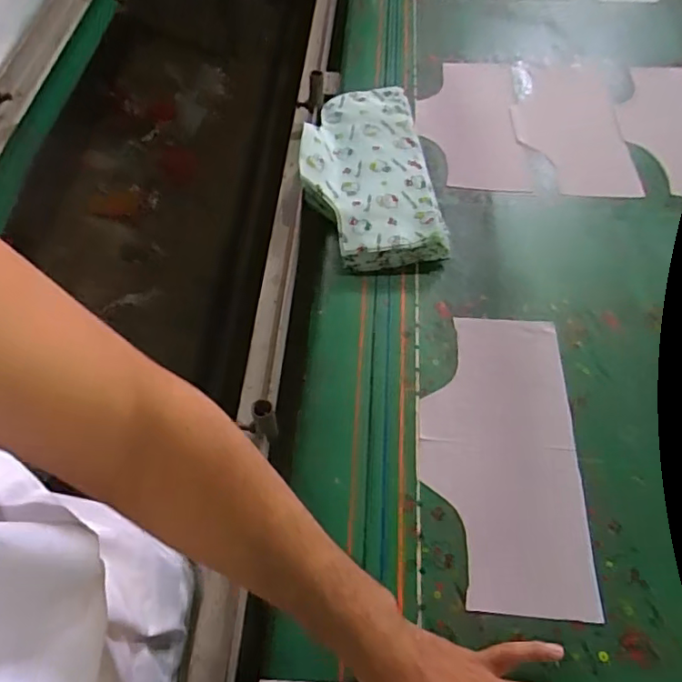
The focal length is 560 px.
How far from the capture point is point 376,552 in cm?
49.5

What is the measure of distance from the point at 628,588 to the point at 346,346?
350 millimetres

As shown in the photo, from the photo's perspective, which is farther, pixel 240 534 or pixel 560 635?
pixel 560 635

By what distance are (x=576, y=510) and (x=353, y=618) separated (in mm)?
244

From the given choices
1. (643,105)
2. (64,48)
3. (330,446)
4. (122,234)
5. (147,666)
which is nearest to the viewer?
(147,666)

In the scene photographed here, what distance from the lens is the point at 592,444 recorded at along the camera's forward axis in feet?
1.84

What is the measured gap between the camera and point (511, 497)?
1.725 ft

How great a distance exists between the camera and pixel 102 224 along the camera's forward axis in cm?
184.2

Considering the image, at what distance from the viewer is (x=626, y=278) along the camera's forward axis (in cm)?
64.8

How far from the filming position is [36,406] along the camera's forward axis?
0.27 metres

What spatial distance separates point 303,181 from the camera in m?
0.72

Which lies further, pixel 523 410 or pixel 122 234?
pixel 122 234

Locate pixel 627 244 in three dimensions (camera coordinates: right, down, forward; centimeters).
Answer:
(35.0, -11.8, 68.1)

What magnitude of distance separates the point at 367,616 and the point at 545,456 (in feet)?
0.82

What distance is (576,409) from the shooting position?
58.7cm

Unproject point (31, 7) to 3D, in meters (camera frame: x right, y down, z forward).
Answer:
(-0.602, -0.648, 1.084)

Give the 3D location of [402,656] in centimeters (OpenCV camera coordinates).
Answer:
(4.3, 22.2, 39.3)

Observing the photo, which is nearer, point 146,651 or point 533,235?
point 146,651

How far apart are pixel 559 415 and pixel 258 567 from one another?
346mm

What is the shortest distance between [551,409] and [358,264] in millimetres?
273

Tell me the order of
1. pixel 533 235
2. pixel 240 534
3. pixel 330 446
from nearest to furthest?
pixel 240 534 < pixel 330 446 < pixel 533 235

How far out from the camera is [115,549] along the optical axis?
1.533 ft

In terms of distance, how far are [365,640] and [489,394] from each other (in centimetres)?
28.5
